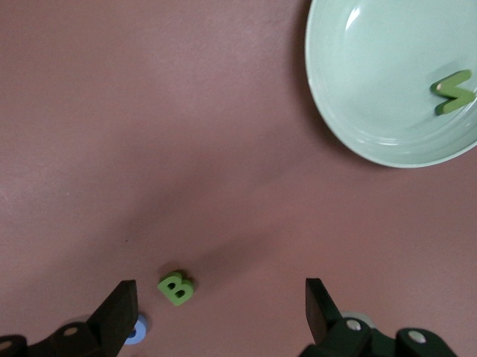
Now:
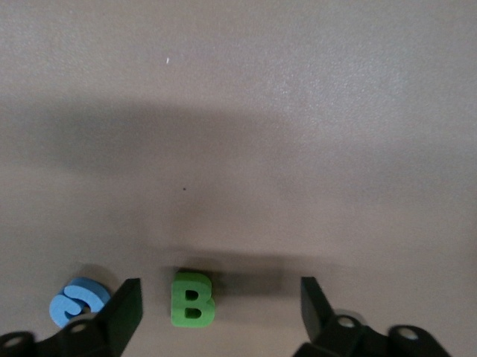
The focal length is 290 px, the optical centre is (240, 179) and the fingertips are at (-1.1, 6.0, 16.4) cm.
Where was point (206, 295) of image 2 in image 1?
[179, 282]
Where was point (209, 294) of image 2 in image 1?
[181, 279]
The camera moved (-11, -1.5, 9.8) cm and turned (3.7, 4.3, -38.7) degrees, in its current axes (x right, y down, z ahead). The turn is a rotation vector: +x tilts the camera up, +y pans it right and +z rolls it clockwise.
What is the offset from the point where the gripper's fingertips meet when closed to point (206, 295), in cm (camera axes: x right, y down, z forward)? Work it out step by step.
In image 1: (179, 282)
Lens distortion: small
With the camera's turn undone = (179, 282) rotated by (-3.7, -4.3, 38.7) degrees = (96, 234)
Parallax in x = 96 - 206 = -110 px
Pixels from centre = 96 - 240 = -144 px
Depth = (focal length * move right - pixels from centre * move ahead) / parallax = (290 * (-11) - (-144) * 9.8) / (-110) = (-3190 - (-1411.2)) / (-110) = -1778.8 / (-110) = 16.2 cm
Right of the camera = (x - centre x) * depth / focal length = (206 - 240) * 16.2 / 290 = -1.9 cm
Down from the camera = (y - centre y) * depth / focal length = (295 - 179) * 16.2 / 290 = 6.5 cm
Offset = (right, down, depth) - fingertips = (-1.9, 6.5, 16.2) - (-1.1, 6.0, 16.4) = (-0.8, 0.5, -0.2) cm
Between the fingers? yes
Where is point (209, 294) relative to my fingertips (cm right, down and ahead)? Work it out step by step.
In image 1: (181, 279)
Lens distortion: small
With the camera's turn undone = (181, 279) rotated by (-3.7, -4.3, 38.7) degrees = (100, 232)
Parallax in x = 100 - 209 = -109 px
Pixels from centre = 100 - 240 = -140 px
Depth = (focal length * move right - pixels from centre * move ahead) / parallax = (290 * (-11) - (-140) * 9.8) / (-109) = (-3190 - (-1372)) / (-109) = -1818 / (-109) = 16.7 cm
Right of the camera = (x - centre x) * depth / focal length = (209 - 240) * 16.7 / 290 = -1.8 cm
Down from the camera = (y - centre y) * depth / focal length = (294 - 179) * 16.7 / 290 = 6.6 cm
Offset = (right, down, depth) - fingertips = (-1.8, 6.6, 16.7) - (-1.1, 6.0, 16.4) = (-0.7, 0.6, 0.3) cm
Between the fingers? yes
